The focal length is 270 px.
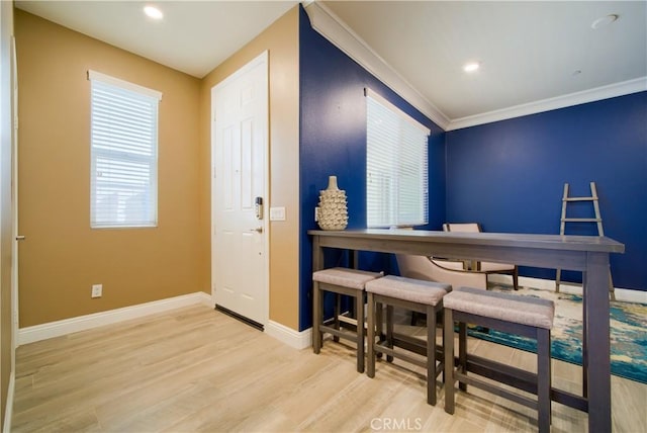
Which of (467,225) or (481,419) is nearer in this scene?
(481,419)

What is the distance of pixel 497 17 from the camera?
2344 millimetres

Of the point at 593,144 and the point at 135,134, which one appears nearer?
the point at 135,134

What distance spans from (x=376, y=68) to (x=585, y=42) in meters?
2.04

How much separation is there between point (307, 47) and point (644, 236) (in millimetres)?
4677

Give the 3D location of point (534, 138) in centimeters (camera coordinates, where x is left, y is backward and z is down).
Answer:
(-327, -418, -122)

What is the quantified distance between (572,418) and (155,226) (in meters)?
3.65

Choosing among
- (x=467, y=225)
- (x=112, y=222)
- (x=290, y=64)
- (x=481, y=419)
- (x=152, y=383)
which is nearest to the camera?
(x=481, y=419)

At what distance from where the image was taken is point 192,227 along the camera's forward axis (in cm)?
330

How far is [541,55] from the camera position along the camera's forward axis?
2.88 meters

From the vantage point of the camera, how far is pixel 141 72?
2877mm

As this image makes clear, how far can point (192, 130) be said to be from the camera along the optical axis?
10.9 feet

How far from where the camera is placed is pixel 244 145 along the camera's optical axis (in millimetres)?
2730

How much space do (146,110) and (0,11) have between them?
193cm

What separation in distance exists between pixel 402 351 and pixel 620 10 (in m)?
3.34

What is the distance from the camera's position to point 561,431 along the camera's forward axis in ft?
4.34

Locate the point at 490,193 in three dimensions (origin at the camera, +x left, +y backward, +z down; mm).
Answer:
(-2838, -4566, -386)

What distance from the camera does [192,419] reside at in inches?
56.0

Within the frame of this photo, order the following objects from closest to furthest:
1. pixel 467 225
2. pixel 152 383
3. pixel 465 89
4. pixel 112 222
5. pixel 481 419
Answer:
pixel 481 419 < pixel 152 383 < pixel 112 222 < pixel 465 89 < pixel 467 225

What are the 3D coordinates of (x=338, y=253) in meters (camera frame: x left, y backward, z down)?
(-0.14, -2.52, 0.35)

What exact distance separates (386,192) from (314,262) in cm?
164

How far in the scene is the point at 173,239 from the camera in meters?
3.12

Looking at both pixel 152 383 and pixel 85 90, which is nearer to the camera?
pixel 152 383
